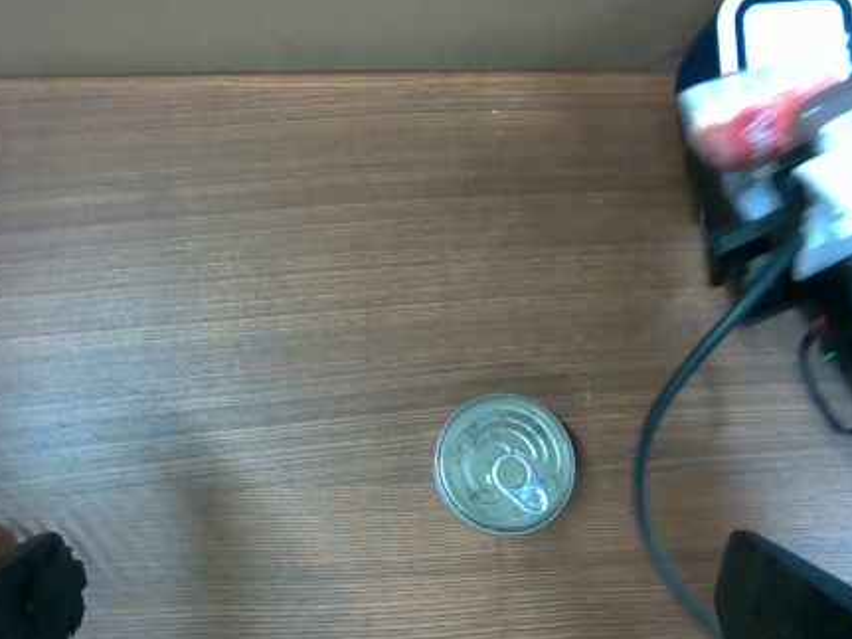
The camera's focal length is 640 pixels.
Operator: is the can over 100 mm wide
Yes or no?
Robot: No
